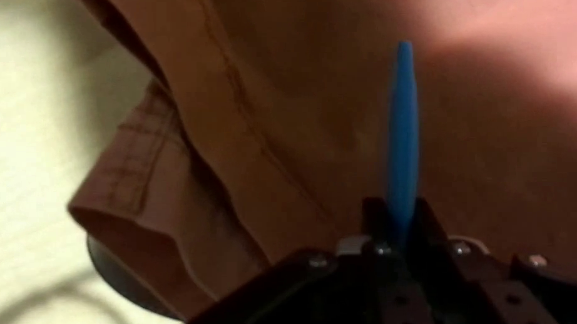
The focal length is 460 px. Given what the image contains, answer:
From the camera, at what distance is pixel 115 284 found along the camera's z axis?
248 millimetres

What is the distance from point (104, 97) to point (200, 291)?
11.6 centimetres

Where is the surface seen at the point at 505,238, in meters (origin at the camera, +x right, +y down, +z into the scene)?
(0.094, 0.033, 0.193)

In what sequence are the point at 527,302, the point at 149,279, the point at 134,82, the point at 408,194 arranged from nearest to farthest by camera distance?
the point at 527,302
the point at 408,194
the point at 149,279
the point at 134,82

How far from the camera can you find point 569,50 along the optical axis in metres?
0.184

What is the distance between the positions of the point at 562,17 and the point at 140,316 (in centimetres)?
24.7

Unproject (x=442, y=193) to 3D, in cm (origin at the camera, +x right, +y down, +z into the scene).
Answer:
(6.7, 1.4, 19.7)

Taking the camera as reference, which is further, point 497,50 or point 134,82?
point 134,82

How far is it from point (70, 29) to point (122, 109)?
4.7 cm

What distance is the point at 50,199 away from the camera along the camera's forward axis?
24.9 cm

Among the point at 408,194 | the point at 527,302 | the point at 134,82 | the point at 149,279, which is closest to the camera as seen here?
the point at 527,302

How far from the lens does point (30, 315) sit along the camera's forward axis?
0.846ft

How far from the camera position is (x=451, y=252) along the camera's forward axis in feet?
0.406

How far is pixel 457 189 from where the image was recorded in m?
0.197

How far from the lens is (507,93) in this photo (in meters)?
0.189

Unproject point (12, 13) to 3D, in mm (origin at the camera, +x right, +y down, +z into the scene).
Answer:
(-139, -75, 242)

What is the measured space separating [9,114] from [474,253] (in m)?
0.238

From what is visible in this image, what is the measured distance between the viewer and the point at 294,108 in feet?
0.695

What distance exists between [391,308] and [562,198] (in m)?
0.135

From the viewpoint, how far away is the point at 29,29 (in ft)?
0.793

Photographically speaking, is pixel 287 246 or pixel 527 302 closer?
pixel 527 302

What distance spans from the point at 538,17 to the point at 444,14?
1.48 inches

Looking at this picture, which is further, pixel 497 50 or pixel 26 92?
pixel 26 92
